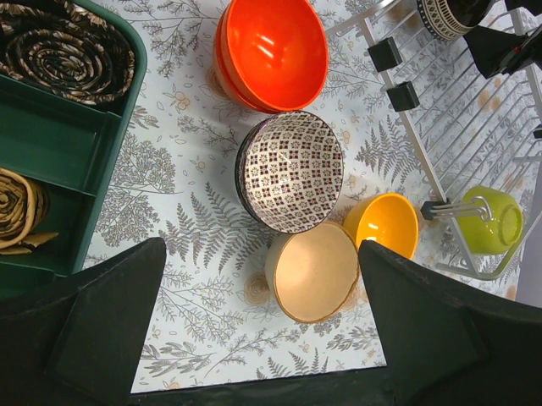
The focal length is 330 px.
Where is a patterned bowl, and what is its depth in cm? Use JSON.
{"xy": [289, 165], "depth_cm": 36.5}
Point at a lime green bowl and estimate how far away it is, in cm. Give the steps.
Position in the image: (492, 237)
Opposite edges: (482, 253), (498, 190)
Size in the image = √((498 - 482)² + (253 - 190)²) = 65 px
Real size ≈ 9.7 cm
Depth = focal length × real size / size in the image = 330 × 9.7 / 65 = 49.2 cm
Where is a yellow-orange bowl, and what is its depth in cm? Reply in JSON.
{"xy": [384, 219], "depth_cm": 44.3}
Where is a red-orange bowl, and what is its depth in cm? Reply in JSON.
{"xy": [275, 58], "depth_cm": 33.9}
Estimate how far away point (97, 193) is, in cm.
22.9
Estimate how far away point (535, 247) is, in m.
0.710
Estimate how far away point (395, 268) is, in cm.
10.9
